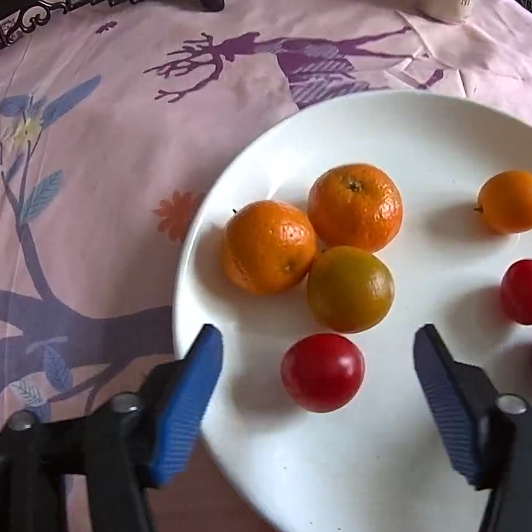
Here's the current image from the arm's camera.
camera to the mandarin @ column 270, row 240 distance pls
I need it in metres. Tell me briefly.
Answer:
Its depth is about 0.148 meters.
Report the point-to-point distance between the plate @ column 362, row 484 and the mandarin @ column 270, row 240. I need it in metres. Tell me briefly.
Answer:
approx 0.109 meters
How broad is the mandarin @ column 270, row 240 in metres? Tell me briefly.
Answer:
Maybe 0.039 meters.
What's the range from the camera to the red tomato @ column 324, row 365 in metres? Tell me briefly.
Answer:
Looks like 0.132 meters.
